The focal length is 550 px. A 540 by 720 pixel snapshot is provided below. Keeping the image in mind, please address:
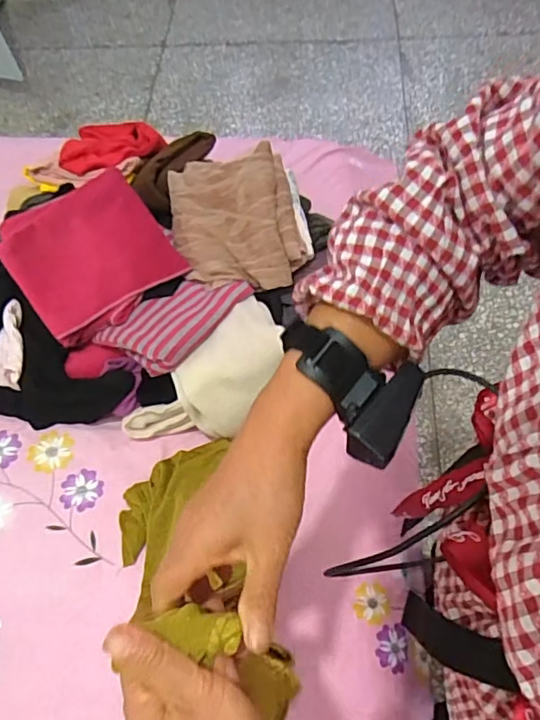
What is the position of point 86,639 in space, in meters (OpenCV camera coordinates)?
(-0.229, 0.349, 0.685)

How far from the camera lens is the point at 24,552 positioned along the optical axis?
0.757 metres

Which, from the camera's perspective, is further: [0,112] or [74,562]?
[0,112]

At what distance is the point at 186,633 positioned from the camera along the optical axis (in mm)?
314

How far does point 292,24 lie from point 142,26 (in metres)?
0.602

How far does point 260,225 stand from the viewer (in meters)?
0.818

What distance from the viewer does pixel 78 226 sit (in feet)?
2.661

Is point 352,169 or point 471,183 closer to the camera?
point 471,183

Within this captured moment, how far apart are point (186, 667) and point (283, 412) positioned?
0.492ft

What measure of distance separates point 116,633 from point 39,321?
0.641 meters

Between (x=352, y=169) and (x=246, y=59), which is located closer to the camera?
(x=352, y=169)

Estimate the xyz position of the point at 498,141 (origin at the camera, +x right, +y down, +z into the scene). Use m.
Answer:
(0.133, -0.127, 0.320)

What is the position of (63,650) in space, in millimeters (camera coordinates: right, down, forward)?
(-258, 362, 686)

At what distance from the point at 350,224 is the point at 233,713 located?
29.1 centimetres

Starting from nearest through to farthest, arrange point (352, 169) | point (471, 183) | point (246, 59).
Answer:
point (471, 183) → point (352, 169) → point (246, 59)

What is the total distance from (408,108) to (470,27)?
1.677 feet

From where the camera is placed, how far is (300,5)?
221.2 cm

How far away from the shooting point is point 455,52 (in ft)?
6.654

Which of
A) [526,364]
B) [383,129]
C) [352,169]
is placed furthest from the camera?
[383,129]

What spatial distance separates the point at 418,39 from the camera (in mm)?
2086

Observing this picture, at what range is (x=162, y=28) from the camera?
7.239ft

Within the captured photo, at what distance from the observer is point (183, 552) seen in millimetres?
326

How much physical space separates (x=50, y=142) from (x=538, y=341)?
123.6 centimetres
